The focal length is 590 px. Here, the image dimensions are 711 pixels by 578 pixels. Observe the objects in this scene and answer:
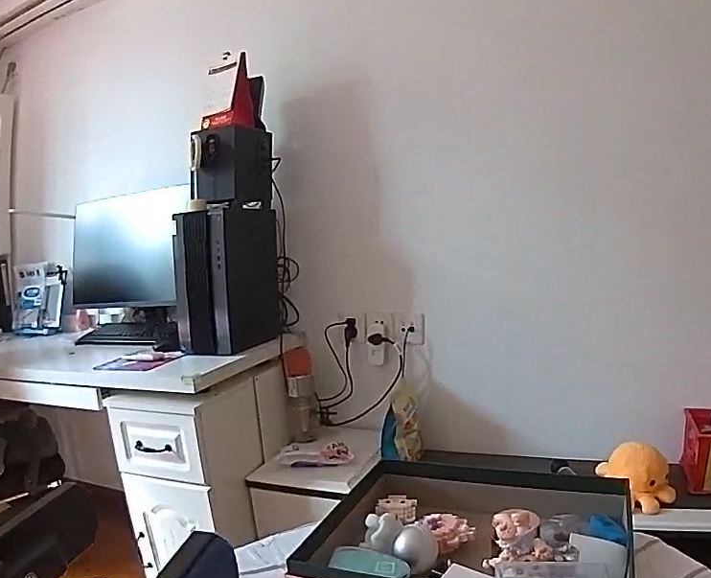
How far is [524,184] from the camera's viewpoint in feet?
4.986

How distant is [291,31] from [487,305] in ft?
3.450

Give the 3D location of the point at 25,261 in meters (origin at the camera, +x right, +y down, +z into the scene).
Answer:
(-1.450, -0.167, 2.290)

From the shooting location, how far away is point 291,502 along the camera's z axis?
4.589ft

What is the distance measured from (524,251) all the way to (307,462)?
79.7 cm

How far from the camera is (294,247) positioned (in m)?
1.775

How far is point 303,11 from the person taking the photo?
5.678 ft

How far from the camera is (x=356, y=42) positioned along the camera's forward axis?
167.0 cm

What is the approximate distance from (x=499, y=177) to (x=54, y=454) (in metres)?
1.686

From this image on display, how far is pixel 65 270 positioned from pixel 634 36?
6.961ft

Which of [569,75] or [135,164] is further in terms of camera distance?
[135,164]

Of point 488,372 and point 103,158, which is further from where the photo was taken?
point 103,158

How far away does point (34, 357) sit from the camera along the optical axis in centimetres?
169.8

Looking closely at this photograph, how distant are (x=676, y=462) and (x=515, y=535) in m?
1.233

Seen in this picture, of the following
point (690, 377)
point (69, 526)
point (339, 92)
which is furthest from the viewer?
point (339, 92)

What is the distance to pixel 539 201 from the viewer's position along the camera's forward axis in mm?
1509

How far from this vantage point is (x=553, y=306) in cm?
151.1

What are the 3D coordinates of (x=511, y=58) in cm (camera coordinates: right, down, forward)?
(39.8, -64.7, 151.1)

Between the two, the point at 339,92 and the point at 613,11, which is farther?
the point at 339,92

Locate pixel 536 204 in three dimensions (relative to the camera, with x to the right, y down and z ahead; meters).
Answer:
(0.470, -0.231, 1.512)

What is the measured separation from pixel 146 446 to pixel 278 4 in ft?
4.489

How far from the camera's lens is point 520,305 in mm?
1544

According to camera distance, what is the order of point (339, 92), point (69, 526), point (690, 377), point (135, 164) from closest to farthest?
point (69, 526) → point (690, 377) → point (339, 92) → point (135, 164)
